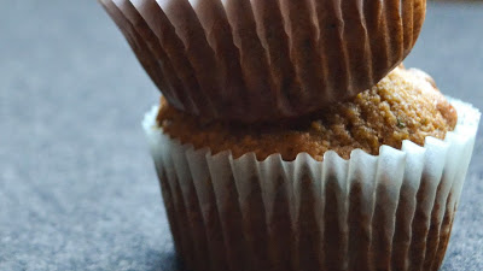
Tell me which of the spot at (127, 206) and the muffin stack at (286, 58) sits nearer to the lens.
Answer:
The muffin stack at (286, 58).
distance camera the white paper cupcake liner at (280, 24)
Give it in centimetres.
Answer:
28.8 cm.
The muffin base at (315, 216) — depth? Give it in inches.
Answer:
11.8 in.
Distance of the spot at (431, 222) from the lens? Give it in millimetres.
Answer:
309 mm.
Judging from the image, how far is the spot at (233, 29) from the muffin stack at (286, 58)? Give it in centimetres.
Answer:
1.2 cm.
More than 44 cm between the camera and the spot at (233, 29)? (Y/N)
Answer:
N.
